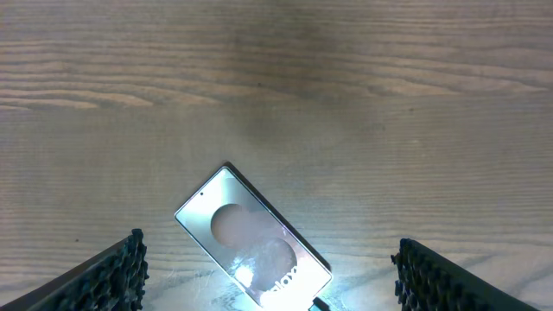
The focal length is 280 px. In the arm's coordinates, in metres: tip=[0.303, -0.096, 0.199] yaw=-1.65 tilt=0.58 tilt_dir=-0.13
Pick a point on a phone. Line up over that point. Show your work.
Phone: at (237, 227)
Where the gripper would land: (270, 210)
Error right in the picture ~ -0.036 m
Error up in the picture ~ -0.019 m
Picture right, in the arm's axes = (cos(yaw), sin(yaw)) = (cos(-1.65), sin(-1.65)) = (-0.079, -0.997)
Picture up, in the arm's axes = (-sin(yaw), cos(yaw)) = (0.997, -0.079)
Move = error right * picture right + error up * picture up = -0.036 * (-0.079, -0.997) + (-0.019) * (0.997, -0.079) = (-0.016, 0.037) m
Target = tip + move = (0.303, -0.096) + (-0.016, 0.037) = (0.287, -0.059) m
Length of the move = sqrt((-0.016)**2 + 0.037**2) = 0.040 m
Lined up before moving (within 0.02 m)? 0.040 >= 0.02, so no
